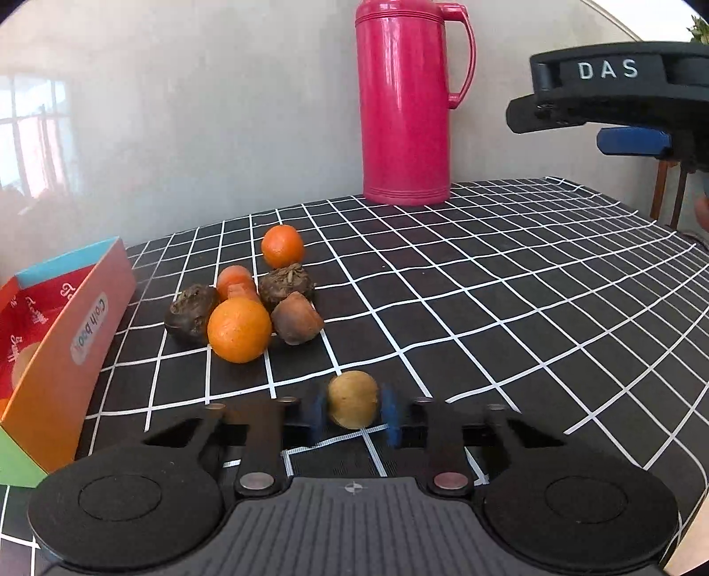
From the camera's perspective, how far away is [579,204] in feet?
1.54

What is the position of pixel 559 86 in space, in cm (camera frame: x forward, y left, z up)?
(7.6, -6.8, 7.3)

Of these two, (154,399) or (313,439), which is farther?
(154,399)

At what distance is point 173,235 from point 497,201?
496mm

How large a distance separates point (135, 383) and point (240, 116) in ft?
1.35

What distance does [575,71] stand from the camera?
0.06 metres

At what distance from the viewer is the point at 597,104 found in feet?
0.22

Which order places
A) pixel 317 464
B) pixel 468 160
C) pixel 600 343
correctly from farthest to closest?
pixel 468 160 > pixel 600 343 > pixel 317 464

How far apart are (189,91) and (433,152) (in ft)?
1.22

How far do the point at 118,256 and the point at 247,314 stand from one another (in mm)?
186

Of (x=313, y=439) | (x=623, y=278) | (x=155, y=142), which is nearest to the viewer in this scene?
(x=313, y=439)

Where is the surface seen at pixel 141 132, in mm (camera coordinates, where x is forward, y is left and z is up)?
(372, 322, 262)

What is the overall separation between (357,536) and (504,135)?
71.9 cm

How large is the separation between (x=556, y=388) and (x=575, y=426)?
0.098 feet

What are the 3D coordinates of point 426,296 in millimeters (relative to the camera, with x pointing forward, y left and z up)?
(256, -57, 7)

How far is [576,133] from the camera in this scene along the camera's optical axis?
0.62 metres

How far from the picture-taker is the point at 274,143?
457 mm

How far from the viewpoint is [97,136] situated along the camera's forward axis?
1.127 feet

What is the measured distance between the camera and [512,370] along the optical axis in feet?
0.60

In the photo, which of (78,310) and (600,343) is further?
(600,343)

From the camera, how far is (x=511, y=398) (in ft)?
0.54

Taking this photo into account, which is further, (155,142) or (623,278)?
(155,142)

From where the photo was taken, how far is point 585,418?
0.476 feet
